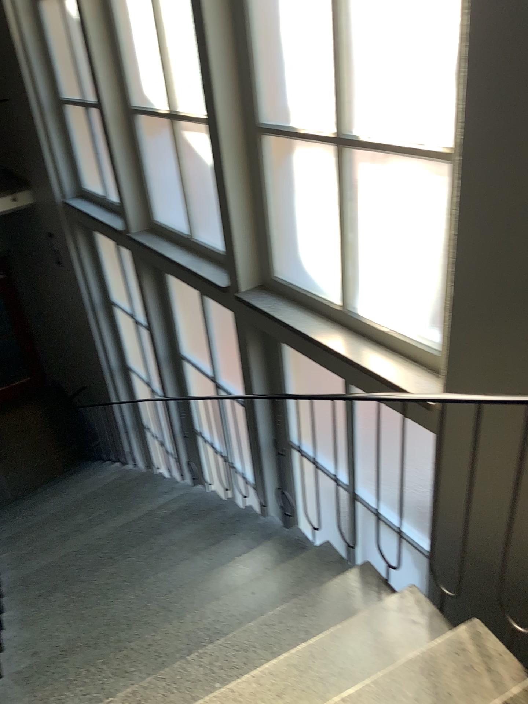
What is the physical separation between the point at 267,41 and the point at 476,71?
1457mm

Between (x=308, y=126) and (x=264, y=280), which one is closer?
(x=308, y=126)

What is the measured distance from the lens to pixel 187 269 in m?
4.01

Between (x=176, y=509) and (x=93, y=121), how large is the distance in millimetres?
3025

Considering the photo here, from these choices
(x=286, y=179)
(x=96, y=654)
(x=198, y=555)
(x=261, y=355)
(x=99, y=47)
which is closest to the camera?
(x=96, y=654)

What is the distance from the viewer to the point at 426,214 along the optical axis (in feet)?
7.50

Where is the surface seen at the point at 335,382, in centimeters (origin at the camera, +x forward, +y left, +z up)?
(344, -41, -19)

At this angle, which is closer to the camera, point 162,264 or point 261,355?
point 261,355

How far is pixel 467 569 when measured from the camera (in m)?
2.43

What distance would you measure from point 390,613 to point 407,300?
50.0 inches

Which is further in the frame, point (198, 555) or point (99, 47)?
point (99, 47)

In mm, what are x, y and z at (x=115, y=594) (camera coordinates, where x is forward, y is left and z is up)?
(3184, 813, -1327)

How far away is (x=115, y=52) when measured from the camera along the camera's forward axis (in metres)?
4.11

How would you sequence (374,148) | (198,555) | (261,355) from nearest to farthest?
(374,148), (198,555), (261,355)

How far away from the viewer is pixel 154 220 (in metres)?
4.50

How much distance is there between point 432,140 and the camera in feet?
7.03

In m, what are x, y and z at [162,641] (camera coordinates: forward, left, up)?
(2.52, 0.44, -1.25)

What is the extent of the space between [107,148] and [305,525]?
313 cm

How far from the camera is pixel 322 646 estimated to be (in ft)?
6.75

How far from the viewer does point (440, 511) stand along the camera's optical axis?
248cm

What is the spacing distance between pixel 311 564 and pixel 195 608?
0.58m

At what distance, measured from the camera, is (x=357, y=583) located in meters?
2.48

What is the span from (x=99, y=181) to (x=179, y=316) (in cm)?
125
